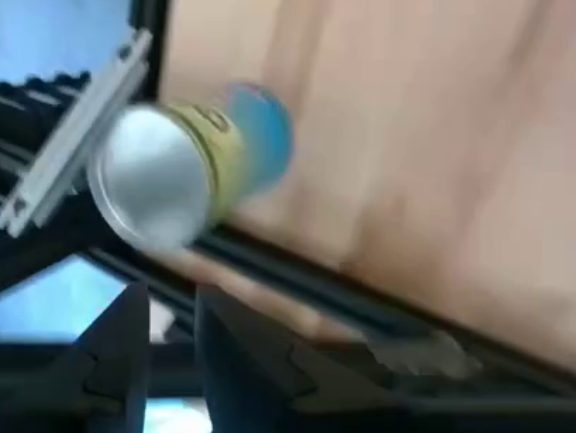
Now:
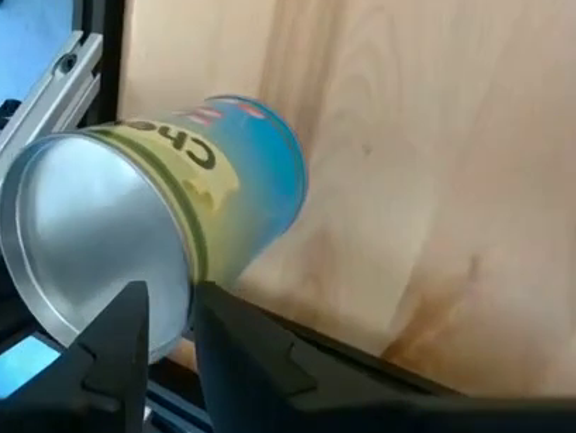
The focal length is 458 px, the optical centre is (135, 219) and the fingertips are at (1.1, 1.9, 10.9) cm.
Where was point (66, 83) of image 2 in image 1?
[125, 69]
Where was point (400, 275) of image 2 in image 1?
[351, 210]
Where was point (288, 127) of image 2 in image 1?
[281, 100]
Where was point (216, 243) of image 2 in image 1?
[225, 182]
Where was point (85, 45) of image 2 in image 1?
[138, 41]
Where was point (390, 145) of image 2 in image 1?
[349, 116]
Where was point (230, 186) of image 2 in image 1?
[239, 147]
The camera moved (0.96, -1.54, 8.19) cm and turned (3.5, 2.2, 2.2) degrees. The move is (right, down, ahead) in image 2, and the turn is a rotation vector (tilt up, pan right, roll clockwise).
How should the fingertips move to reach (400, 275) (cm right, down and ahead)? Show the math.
In image 1: (351, 210)
Lens distortion: small
Without the rotation = (351, 210) rotated by (-3.5, -2.2, -2.2) degrees = (330, 230)
Parallax in x = 330 - 400 = -70 px
Pixels from centre = 330 - 135 = 195 px
Depth = (focal length * move right - pixels from centre * move ahead) / parallax = (458 * 0.96 - 195 * 8.19) / (-70) = (439.68 - 1597.05) / (-70) = -1157.37 / (-70) = 16.5 cm
Right of the camera = (x - centre x) * depth / focal length = (400 - 135) * 16.5 / 458 = 9.5 cm
Down from the camera = (y - centre y) * depth / focal length = (275 - 219) * 16.5 / 458 = 2.0 cm
Offset = (right, down, depth) - fingertips = (9.5, 2.0, 16.5) - (1.1, 1.9, 10.9) = (8.4, 0.1, 5.6) cm
Between the fingers? no
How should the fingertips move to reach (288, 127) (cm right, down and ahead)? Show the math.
In image 1: (281, 100)
Lens distortion: small
Without the rotation = (281, 100) rotated by (-3.5, -2.2, -2.2) degrees = (256, 126)
Parallax in x = 256 - 288 = -32 px
Pixels from centre = 256 - 135 = 121 px
Depth = (focal length * move right - pixels from centre * move ahead) / parallax = (458 * 0.96 - 121 * 8.19) / (-32) = (439.68 - 990.99) / (-32) = -551.31 / (-32) = 17.2 cm
Right of the camera = (x - centre x) * depth / focal length = (288 - 135) * 17.2 / 458 = 5.7 cm
Down from the camera = (y - centre y) * depth / focal length = (127 - 219) * 17.2 / 458 = -3.5 cm
Offset = (right, down, depth) - fingertips = (5.7, -3.5, 17.2) - (1.1, 1.9, 10.9) = (4.6, -5.4, 6.3) cm
Between the fingers? no
